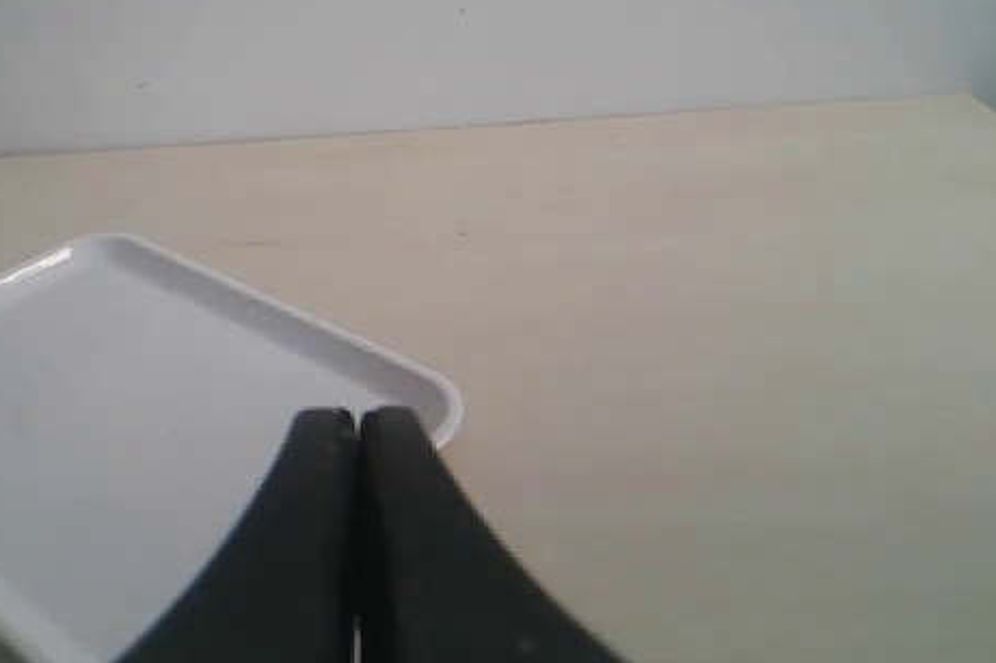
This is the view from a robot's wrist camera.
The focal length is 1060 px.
The distance from the fingertips to the tray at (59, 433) is 35.9 centimetres.
